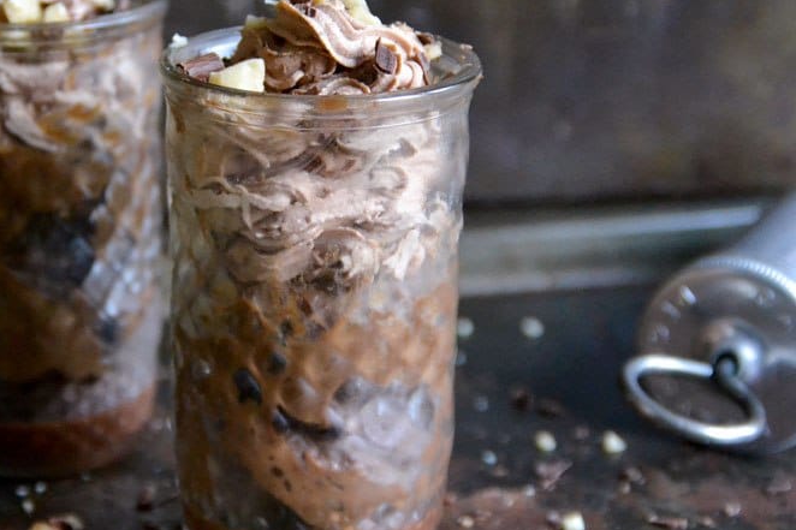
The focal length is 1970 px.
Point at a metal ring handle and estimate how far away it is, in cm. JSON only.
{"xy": [684, 421], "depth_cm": 51.0}
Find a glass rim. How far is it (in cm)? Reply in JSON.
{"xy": [292, 101], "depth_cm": 41.7}
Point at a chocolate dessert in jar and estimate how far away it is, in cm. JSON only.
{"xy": [316, 286], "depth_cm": 43.1}
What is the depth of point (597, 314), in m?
0.611
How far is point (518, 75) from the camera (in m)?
0.624
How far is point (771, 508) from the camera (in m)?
0.497
